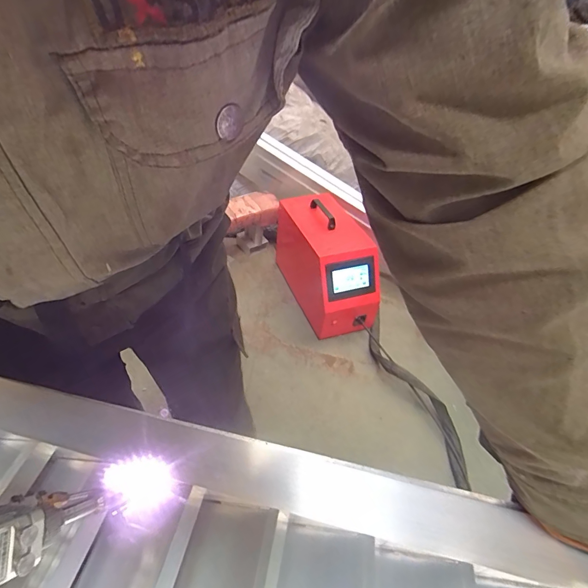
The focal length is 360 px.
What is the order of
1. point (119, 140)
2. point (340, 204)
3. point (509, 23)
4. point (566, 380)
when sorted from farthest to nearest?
point (340, 204) → point (566, 380) → point (119, 140) → point (509, 23)

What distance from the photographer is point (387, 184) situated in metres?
0.213

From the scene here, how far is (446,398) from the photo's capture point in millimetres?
1350

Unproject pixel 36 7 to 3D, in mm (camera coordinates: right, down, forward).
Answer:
(-102, -112, 136)

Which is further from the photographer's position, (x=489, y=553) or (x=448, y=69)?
(x=489, y=553)

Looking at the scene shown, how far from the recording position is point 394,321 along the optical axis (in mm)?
1585

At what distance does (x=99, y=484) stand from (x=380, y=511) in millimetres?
252

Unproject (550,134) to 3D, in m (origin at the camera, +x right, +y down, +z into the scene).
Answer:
(0.110, -0.069, 0.171)

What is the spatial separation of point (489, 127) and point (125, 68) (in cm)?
16.3

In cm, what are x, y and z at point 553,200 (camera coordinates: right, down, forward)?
(12.7, -4.6, 19.4)

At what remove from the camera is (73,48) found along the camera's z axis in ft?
0.480

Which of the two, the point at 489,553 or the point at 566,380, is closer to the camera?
the point at 566,380

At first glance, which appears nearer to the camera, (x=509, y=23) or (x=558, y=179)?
(x=509, y=23)

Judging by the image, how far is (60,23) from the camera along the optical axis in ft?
0.462

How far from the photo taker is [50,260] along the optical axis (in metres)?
0.223

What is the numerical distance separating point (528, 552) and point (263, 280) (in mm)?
1518

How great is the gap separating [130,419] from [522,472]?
34.1cm

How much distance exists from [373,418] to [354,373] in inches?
7.60

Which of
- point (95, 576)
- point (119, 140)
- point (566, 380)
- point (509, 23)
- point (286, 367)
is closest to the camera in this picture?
point (509, 23)

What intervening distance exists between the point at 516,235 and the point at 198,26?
0.177 m

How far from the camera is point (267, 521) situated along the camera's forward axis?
0.999 feet

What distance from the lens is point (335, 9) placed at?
0.170 metres

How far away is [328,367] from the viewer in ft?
4.595
